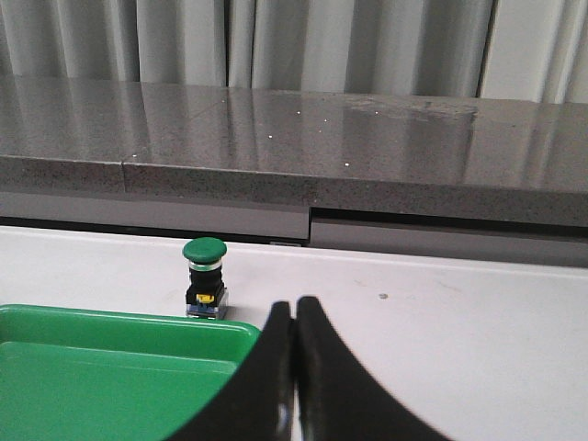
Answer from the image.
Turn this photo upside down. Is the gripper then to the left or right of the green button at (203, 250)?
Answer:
left
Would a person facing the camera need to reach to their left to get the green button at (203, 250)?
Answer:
no
